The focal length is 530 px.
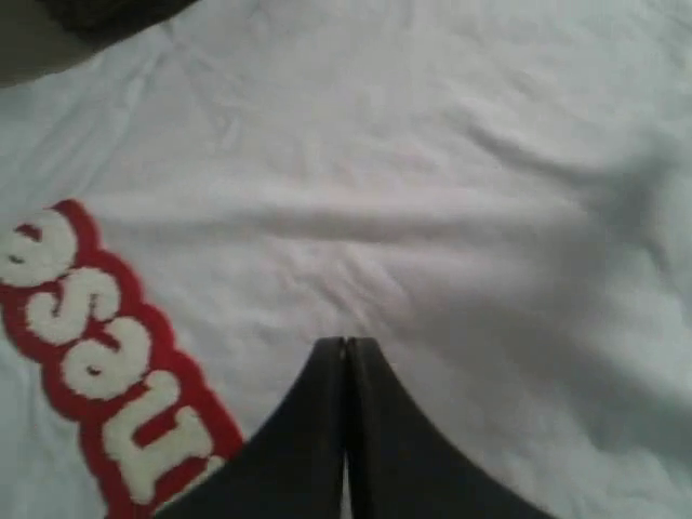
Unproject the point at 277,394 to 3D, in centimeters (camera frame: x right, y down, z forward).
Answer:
(-3.4, 8.2, 27.6)

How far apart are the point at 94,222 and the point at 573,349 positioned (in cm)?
27.4

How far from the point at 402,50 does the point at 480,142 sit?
0.272 ft

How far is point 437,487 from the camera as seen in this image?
0.212 ft

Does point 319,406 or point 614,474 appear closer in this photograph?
point 319,406

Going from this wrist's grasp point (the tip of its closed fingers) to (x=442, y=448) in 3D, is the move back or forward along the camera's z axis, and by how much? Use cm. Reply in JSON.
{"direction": "back", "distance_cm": 4.5}

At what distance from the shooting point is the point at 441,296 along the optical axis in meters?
0.29

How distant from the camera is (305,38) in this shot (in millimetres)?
356

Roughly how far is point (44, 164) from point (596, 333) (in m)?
0.33

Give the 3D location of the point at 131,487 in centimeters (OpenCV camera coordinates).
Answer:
(-10.3, 12.2, 26.1)

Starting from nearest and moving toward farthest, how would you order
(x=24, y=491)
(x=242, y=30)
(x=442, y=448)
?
(x=442, y=448), (x=24, y=491), (x=242, y=30)

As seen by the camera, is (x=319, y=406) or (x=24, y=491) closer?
(x=319, y=406)

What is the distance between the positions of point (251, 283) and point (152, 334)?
0.06 meters

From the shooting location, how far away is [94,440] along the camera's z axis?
26.8 centimetres

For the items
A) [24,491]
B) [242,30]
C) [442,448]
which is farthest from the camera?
[242,30]

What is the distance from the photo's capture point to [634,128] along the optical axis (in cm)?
33.3

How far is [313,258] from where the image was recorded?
0.982ft

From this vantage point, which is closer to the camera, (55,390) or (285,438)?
(285,438)

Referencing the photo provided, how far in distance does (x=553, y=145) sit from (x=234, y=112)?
0.20 meters

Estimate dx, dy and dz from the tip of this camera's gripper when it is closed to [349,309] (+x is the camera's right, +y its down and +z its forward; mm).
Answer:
(2, 8, 168)

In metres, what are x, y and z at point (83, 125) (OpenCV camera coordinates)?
(-0.161, -0.068, 0.332)

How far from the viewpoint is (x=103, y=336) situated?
0.29 m

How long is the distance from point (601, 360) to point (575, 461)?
0.05m

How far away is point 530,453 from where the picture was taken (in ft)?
0.87

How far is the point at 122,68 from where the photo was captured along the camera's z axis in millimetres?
347

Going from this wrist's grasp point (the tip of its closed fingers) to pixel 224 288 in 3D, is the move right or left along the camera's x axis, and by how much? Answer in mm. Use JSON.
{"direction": "left", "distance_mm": 68}

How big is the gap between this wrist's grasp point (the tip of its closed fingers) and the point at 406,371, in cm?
16.2
